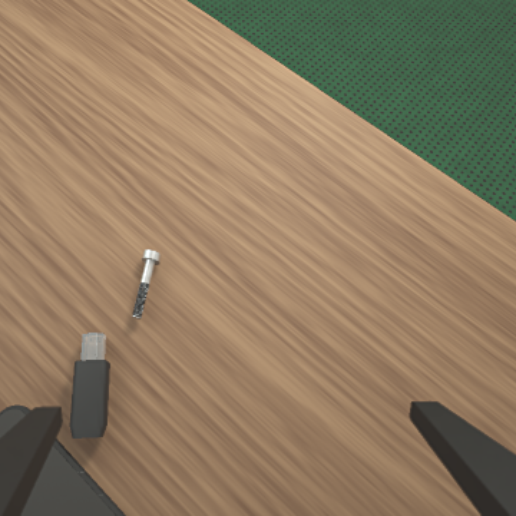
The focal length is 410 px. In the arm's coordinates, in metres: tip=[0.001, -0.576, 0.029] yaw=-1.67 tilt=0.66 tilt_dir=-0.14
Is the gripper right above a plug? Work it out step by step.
Plug: at (91, 389)
Going straight down, the gripper lands at: (211, 417)
Offset right in the picture: about -0.064 m
Offset up in the picture: about 0.015 m
Picture right, in the arm's axes = (cos(yaw), sin(yaw)) = (cos(-1.67), sin(-1.67)) = (-0.099, -0.995)
Picture up, in the arm's axes = (-sin(yaw), cos(yaw)) = (0.995, -0.099)
Move = offset right * picture right + offset up * picture up = -0.064 * (-0.099, -0.995) + 0.015 * (0.995, -0.099) = (0.021, 0.062) m
Goal = tip + move = (0.001, -0.576) + (0.021, 0.062) = (0.022, -0.514) m
Length of the move = sqrt(0.021^2 + 0.062^2) = 0.065 m
Lined up (within 0.02 m)? 0.065 >= 0.02, so no
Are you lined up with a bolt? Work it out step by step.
Bolt: at (145, 281)
Going straight down, the gripper lands at: (211, 417)
Offset right in the picture: about -0.038 m
Offset up in the picture: about 0.076 m
Picture right, in the arm's axes = (cos(yaw), sin(yaw)) = (cos(-1.67), sin(-1.67)) = (-0.099, -0.995)
Picture up, in the arm's axes = (-sin(yaw), cos(yaw)) = (0.995, -0.099)
Move = offset right * picture right + offset up * picture up = -0.038 * (-0.099, -0.995) + 0.076 * (0.995, -0.099) = (0.079, 0.030) m
Goal = tip + move = (0.001, -0.576) + (0.079, 0.030) = (0.080, -0.546) m
Length of the move = sqrt(0.079^2 + 0.030^2) = 0.085 m
Lined up (within 0.02 m)? 0.085 >= 0.02, so no
